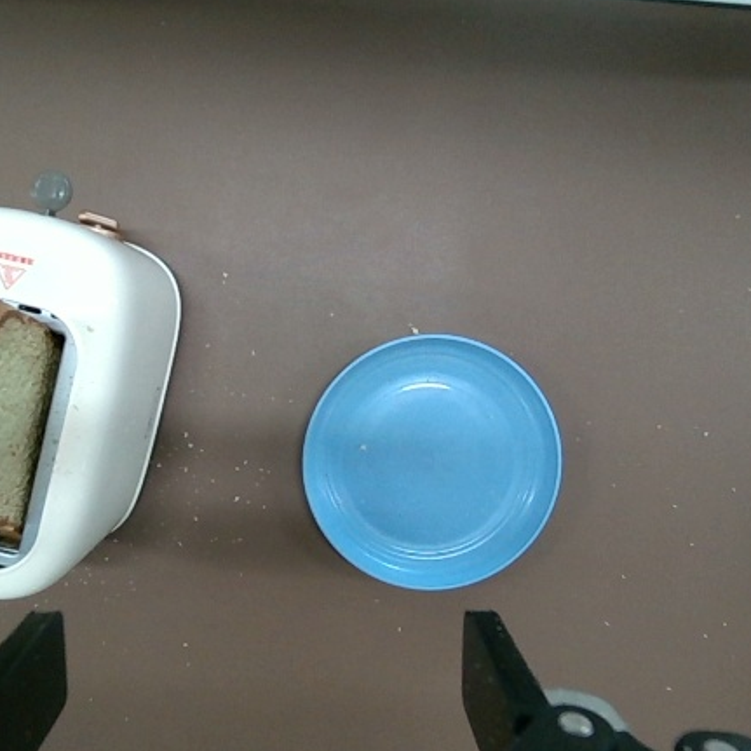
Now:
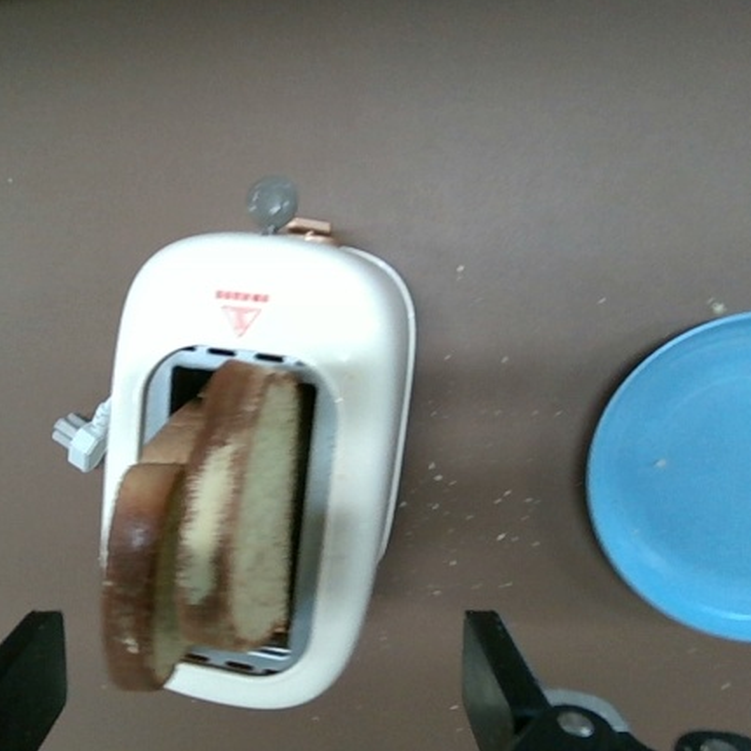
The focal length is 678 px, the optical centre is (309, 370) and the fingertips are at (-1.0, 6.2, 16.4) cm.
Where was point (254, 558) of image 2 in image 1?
out of view
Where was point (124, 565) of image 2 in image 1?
out of view
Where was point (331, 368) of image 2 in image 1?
[76, 321]
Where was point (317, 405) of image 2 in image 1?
[64, 351]
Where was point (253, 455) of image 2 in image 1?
out of view
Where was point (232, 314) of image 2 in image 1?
[2, 270]
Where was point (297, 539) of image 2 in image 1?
[36, 458]
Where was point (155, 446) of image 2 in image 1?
out of view
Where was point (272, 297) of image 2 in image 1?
[36, 261]
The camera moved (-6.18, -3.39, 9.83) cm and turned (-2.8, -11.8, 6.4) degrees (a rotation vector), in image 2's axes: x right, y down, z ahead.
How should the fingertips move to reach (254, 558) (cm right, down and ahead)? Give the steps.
Match in image 1: out of view, so can't triangulate
Depth ~ 24.7 cm
Right of the camera = (x - centre x) * depth / focal length = (254 - 309) * 24.7 / 678 = -2.0 cm
Down from the camera = (y - centre y) * depth / focal length = (558 - 370) * 24.7 / 678 = 6.8 cm
Offset = (right, down, depth) - fingertips = (-2.0, 6.8, 24.7) - (-1.0, 6.2, 16.4) = (-1.0, 0.6, 8.3) cm
Would the fingertips close on that exact spot? no
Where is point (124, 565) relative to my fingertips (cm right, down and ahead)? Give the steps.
Match in image 1: out of view, so can't triangulate
Depth ~ 23.7 cm
Right of the camera = (x - centre x) * depth / focal length = (124 - 309) * 23.7 / 678 = -6.5 cm
Down from the camera = (y - centre y) * depth / focal length = (565 - 370) * 23.7 / 678 = 6.8 cm
Offset = (right, down, depth) - fingertips = (-6.5, 6.8, 23.7) - (-1.0, 6.2, 16.4) = (-5.5, 0.6, 7.3) cm
Would the fingertips close on that exact spot? no
